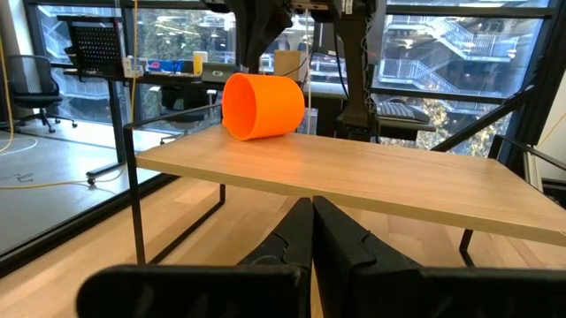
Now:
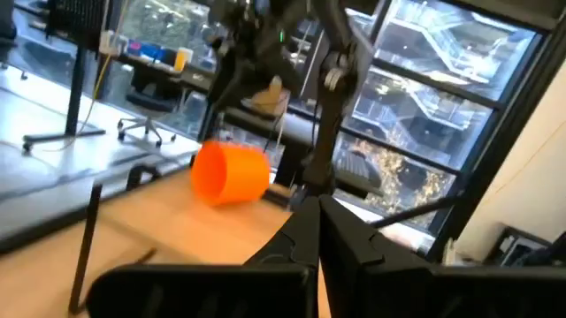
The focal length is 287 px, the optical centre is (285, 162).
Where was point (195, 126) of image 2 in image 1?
hidden
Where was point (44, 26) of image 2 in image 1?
[76, 70]
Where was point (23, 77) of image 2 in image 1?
[74, 125]
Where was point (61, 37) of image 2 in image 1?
[91, 75]
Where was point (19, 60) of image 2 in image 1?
[67, 113]
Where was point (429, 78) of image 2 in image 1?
[458, 7]
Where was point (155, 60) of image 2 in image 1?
[175, 72]
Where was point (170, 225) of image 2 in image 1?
[210, 158]
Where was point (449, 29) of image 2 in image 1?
out of view
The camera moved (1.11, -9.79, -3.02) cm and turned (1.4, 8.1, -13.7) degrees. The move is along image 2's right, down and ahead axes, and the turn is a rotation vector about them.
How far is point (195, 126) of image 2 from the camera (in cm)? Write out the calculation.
In image 1: hidden, so can't triangulate
Estimated depth ≈ 307.7 cm
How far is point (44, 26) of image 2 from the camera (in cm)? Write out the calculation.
In image 1: (76, 70)
Lens distortion: small
With the camera's turn undone = (76, 70) rotated by (-1.4, -8.1, 13.7) degrees = (41, 10)
Parallax in y = 10 - 26 = -16 px
Pixels from centre = 10 - 162 = -152 px
Depth = (focal length × move down - pixels from centre × move ahead) / parallax = (287 × (-9.79) - (-152) × (-3.02)) / (-16) = (-2809.73 - 459.04) / (-16) = -3268.77 / (-16) = 204.3 cm
